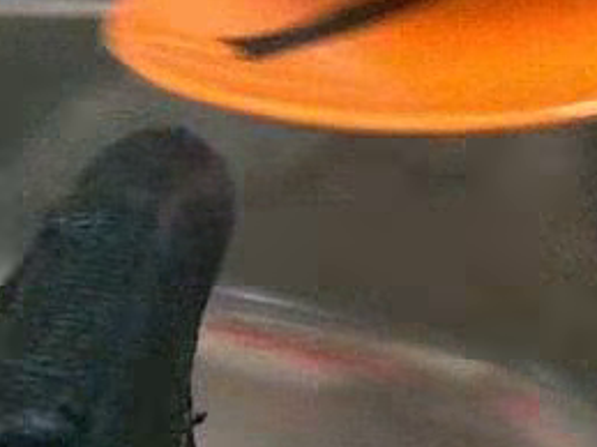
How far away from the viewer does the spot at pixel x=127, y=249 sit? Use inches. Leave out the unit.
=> 3.0
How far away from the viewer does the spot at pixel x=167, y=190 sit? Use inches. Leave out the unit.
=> 3.4
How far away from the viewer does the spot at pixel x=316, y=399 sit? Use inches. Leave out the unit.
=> 14.7
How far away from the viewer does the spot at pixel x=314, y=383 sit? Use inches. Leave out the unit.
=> 14.8
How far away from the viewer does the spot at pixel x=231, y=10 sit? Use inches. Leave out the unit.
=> 10.2
